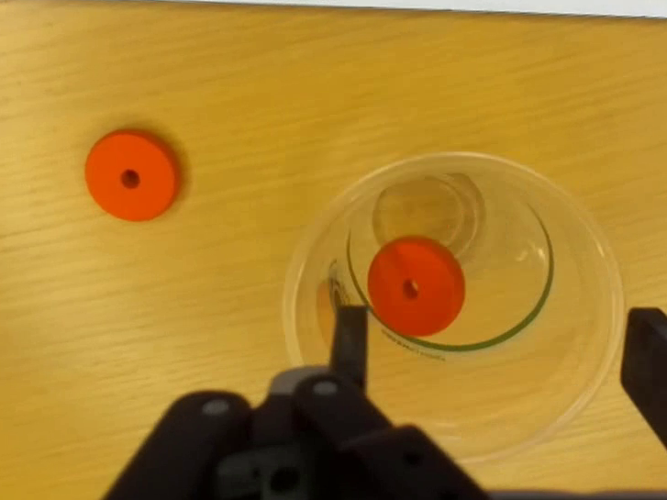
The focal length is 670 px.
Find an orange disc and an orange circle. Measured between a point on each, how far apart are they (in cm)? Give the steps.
Orange disc: at (416, 286), depth: about 26.3 cm
Orange circle: at (130, 167), depth: about 26.8 cm
Offset across the image: about 12.3 cm
Depth offset = 26.8 - 26.3 = 0.5 cm
Distance = sqrt(offset across the image^2 + depth offset^2) = sqrt(12.3^2 + 0.5^2) = 12.3 cm
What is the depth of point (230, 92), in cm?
27.0
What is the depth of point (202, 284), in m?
0.30
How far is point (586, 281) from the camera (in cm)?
30.3
